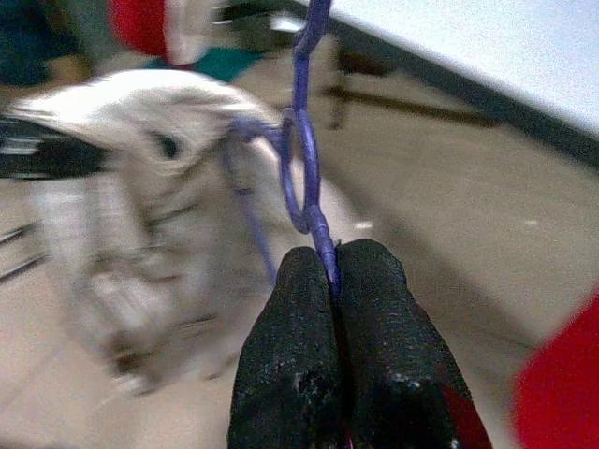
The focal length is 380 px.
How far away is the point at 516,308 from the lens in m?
0.919

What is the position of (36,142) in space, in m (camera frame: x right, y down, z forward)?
(-0.130, -0.040, 0.186)

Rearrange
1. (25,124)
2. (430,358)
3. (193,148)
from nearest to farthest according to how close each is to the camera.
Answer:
(430,358) < (25,124) < (193,148)

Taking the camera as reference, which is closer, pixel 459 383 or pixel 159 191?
pixel 459 383

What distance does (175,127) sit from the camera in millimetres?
234

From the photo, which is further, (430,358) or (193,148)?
(193,148)

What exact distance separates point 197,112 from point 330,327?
201 millimetres

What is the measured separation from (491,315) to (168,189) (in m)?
0.892

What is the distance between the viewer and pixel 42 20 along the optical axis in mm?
904

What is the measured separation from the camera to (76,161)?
20.4 centimetres

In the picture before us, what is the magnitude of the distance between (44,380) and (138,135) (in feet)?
2.910

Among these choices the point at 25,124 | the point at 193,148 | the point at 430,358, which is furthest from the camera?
the point at 193,148

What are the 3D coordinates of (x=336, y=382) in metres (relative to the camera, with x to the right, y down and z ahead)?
(0.006, 0.025, 0.059)

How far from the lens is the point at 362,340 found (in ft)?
0.206

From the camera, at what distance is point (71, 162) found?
0.664 feet

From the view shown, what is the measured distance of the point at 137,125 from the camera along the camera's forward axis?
0.221 meters

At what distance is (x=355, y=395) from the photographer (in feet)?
0.199

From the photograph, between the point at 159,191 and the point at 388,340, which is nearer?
the point at 388,340

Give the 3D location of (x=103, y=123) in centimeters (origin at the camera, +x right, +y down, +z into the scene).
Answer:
(-10.8, -5.5, 20.7)

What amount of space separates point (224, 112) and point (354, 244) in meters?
0.178

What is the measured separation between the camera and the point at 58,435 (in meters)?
0.783

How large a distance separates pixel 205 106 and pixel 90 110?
6.4 cm

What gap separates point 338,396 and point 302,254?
0.109 feet
